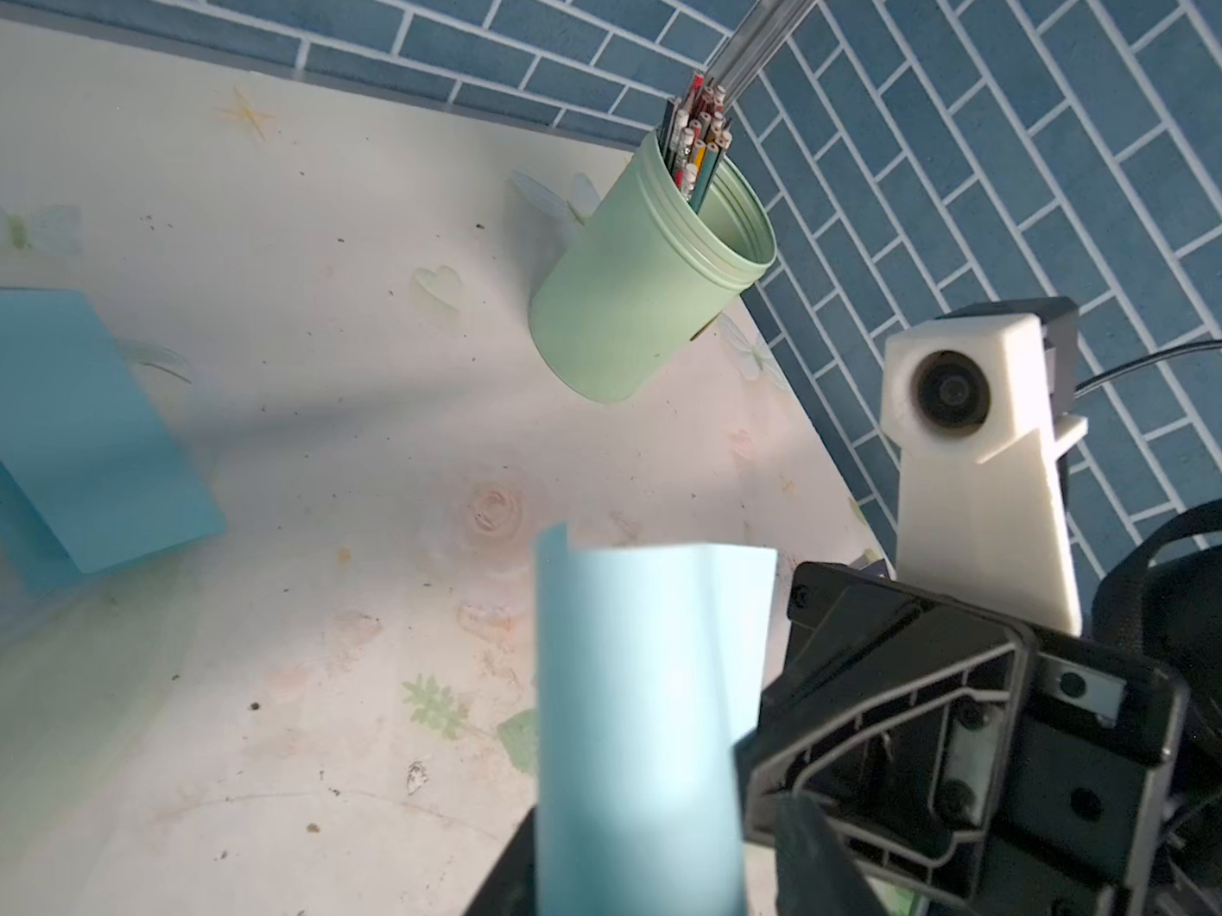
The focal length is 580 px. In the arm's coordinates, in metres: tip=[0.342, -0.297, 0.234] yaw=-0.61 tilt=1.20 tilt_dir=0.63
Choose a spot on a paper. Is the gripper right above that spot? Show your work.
Paper: pixel (20, 350)
Going straight down, the gripper lands at: (672, 807)
Gap right in the image ≈ -0.169 m
Gap up in the image ≈ 0.166 m
Image right, in the arm's axes = (cos(yaw), sin(yaw)) = (cos(-0.61), sin(-0.61)) = (0.820, -0.573)
Image up, in the arm's axes = (-sin(yaw), cos(yaw)) = (0.573, 0.820)
Move = gap right * image right + gap up * image up = -0.169 * (0.820, -0.573) + 0.166 * (0.573, 0.820) = (-0.043, 0.233) m
Goal = tip + move = (0.342, -0.297) + (-0.043, 0.233) = (0.299, -0.064) m
Distance to move = sqrt((-0.043)^2 + 0.233^2) = 0.237 m
Lined up (within 0.02 m)? 0.237 >= 0.02, so no
